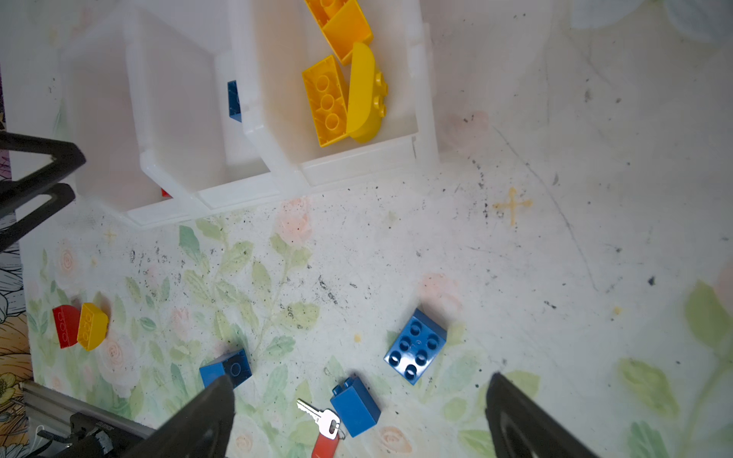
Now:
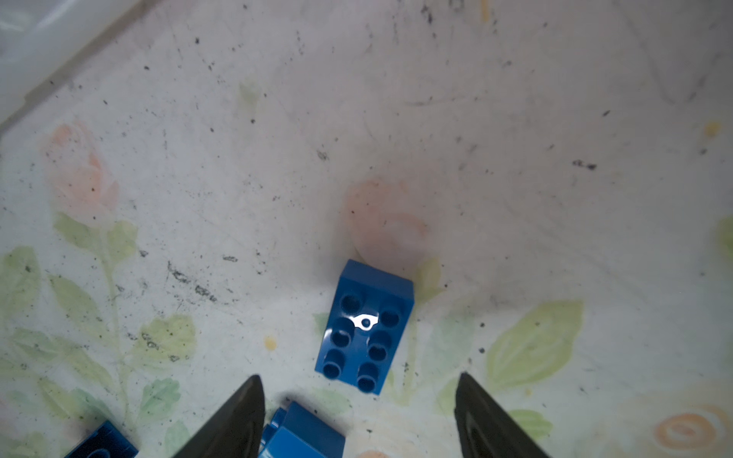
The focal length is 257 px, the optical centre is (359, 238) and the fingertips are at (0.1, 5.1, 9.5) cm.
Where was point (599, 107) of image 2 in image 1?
[561, 280]
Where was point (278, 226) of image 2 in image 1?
[384, 278]
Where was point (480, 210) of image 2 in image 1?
[492, 307]
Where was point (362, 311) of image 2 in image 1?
[418, 336]
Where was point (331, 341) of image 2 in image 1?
[398, 346]
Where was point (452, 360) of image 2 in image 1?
[458, 386]
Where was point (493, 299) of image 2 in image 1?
[489, 358]
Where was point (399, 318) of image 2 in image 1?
[436, 347]
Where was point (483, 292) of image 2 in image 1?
[485, 352]
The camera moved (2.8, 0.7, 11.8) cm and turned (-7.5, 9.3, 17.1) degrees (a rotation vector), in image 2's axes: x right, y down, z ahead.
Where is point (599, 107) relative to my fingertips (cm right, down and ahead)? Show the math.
Match in image 1: (561, 280)
Lens distortion: small
Without the rotation = (561, 280) rotated by (7.5, -9.3, -17.1) degrees = (500, 195)
Parallax in x = 500 - 599 = -99 px
Pixels from centre = 500 - 359 = 141 px
Depth = (focal length * move right - pixels from centre * move ahead) / parallax = (257 * 2.8 - 141 * 11.8) / (-99) = (719.6 - 1663.8) / (-99) = -944.2 / (-99) = 9.5 cm
Right of the camera: about 8.9 cm
Down from the camera: about -4.6 cm
Offset = (right, down, depth) - fingertips = (8.9, -4.6, 9.5) - (0.1, 5.1, 9.5) = (8.8, -9.7, 0.0) cm
Between the fingers? no
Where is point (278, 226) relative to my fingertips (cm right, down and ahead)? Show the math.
Match in image 1: (384, 278)
Lens distortion: small
Without the rotation = (384, 278) rotated by (7.5, -9.3, -17.1) degrees = (348, 242)
Parallax in x = 348 - 278 = 70 px
Pixels from centre = 348 - 359 = -11 px
Depth = (focal length * move right - pixels from centre * move ahead) / parallax = (257 * 2.8 - (-11) * 11.8) / 70 = (719.6 - (-129.8)) / 70 = 849.4 / 70 = 12.1 cm
Right of the camera = (x - centre x) * depth / focal length = (278 - 359) * 12.1 / 257 = -3.8 cm
Down from the camera = (y - centre y) * depth / focal length = (226 - 238) * 12.1 / 257 = -0.6 cm
Offset = (right, down, depth) - fingertips = (-3.8, -0.6, 12.1) - (0.1, 5.1, 9.5) = (-3.9, -5.7, 2.6) cm
Between the fingers? no
